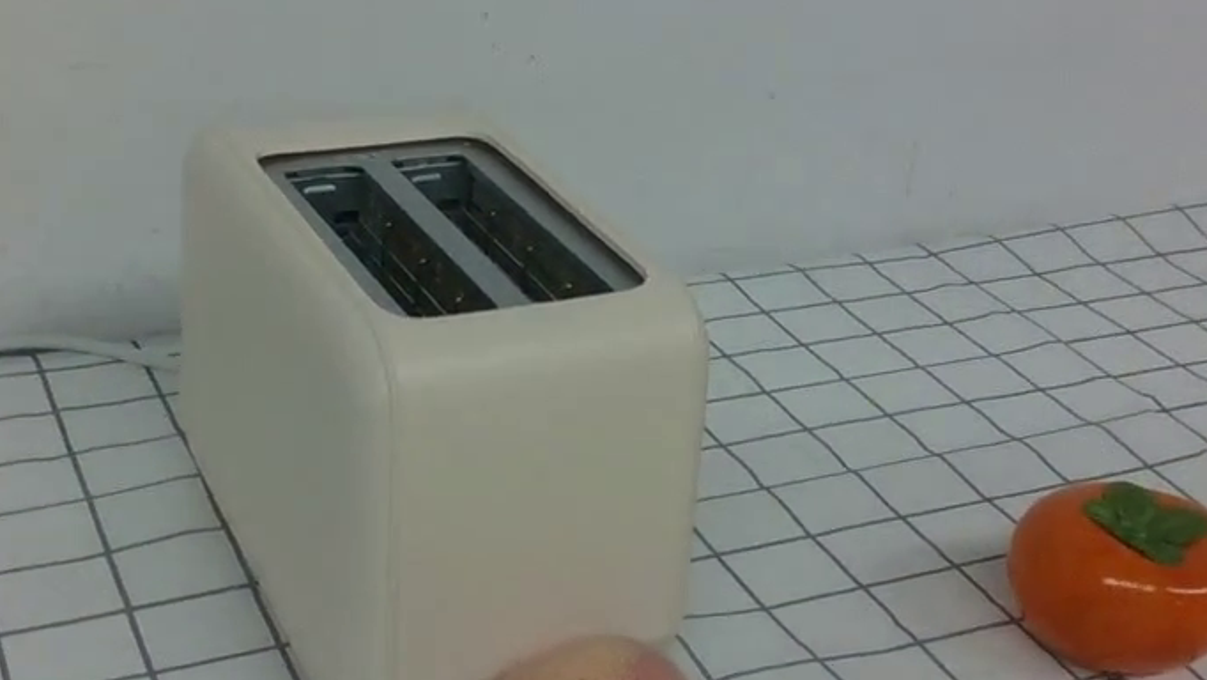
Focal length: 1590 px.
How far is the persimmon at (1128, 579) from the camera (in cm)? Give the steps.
Real span ≈ 7.6 cm
Edge pixels: (1128, 482), (1128, 673)
Span in pixels = 673 − 482 = 191 px
Distance = focal length × real span / span in pixels = 1590 × 7.6 / 191 = 63.3 cm
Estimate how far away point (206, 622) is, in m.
0.61
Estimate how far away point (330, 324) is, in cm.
49.3
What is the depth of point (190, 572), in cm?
63.7
